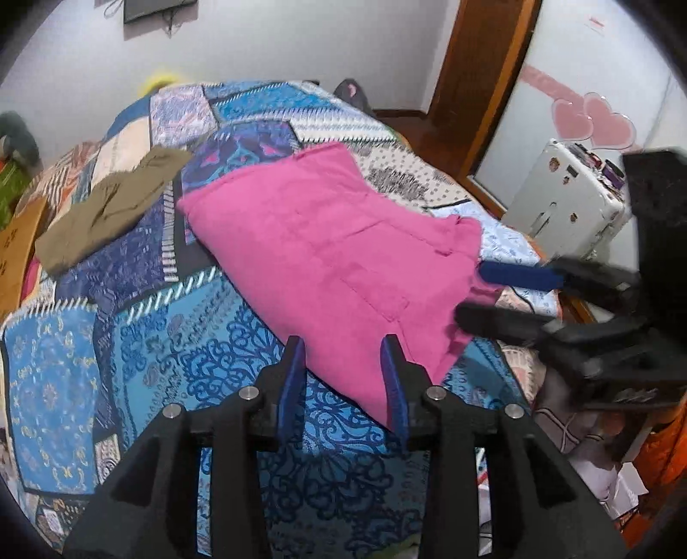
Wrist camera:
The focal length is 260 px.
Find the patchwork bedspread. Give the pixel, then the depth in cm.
(x=142, y=339), 14.6 centimetres
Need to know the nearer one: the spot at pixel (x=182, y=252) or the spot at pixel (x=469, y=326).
It's the spot at pixel (x=469, y=326).
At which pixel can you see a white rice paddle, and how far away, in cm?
I can't tell, because I don't see any white rice paddle.
